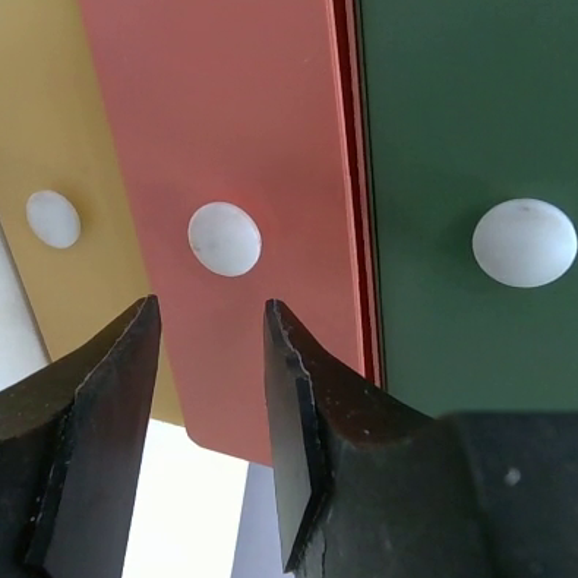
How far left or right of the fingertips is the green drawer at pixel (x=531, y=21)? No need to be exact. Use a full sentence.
Centering the tool tip on the green drawer at pixel (x=531, y=21) calls for a sideways translation of 6 centimeters right.
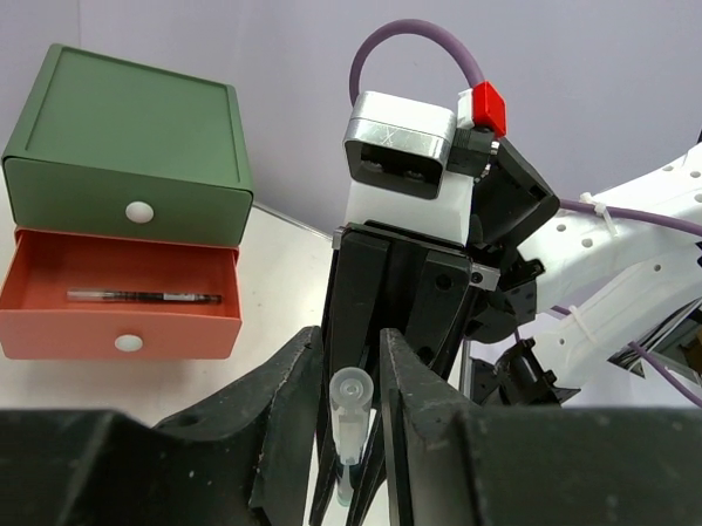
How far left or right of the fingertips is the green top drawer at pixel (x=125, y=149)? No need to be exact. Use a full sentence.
Centering the tool tip on the green top drawer at pixel (x=125, y=149) calls for a sideways translation of 20 centimeters left.
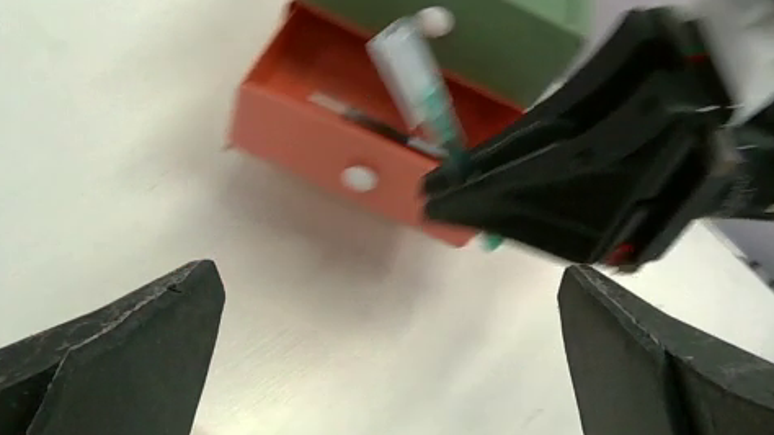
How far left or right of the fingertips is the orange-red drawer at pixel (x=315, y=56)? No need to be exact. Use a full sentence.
Centering the tool tip on the orange-red drawer at pixel (x=315, y=56) calls for a sideways translation of 7 centimeters left.
